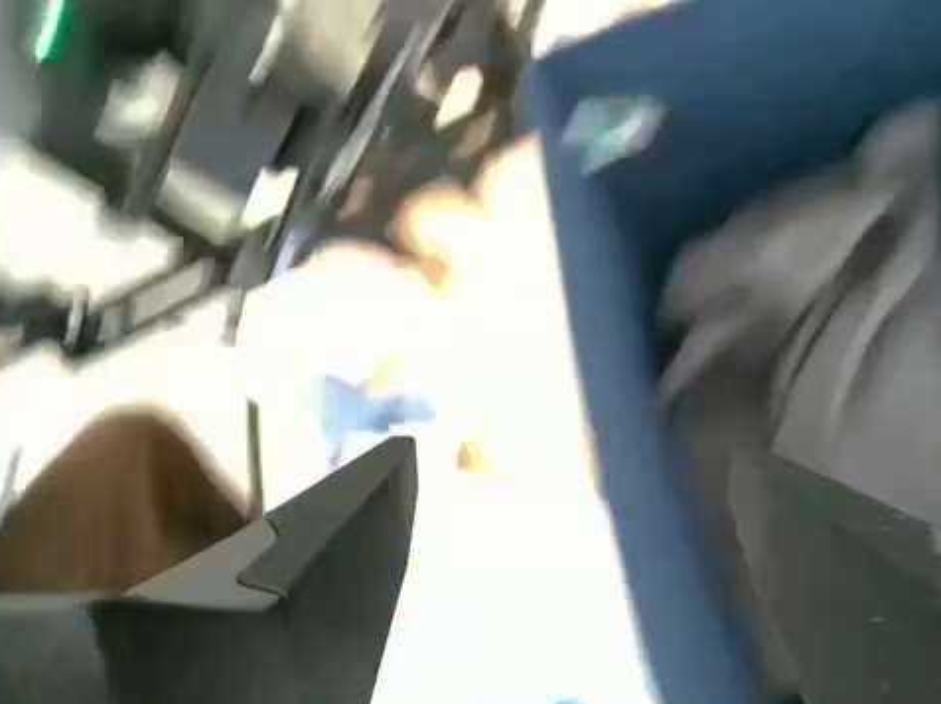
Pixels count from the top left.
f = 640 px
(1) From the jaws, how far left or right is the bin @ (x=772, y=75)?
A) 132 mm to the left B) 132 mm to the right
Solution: B
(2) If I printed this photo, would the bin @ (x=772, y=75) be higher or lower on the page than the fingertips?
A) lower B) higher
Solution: B
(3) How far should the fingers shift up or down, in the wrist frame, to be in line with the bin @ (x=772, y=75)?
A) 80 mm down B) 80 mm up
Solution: B
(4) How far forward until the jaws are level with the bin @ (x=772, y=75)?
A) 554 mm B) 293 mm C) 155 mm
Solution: B
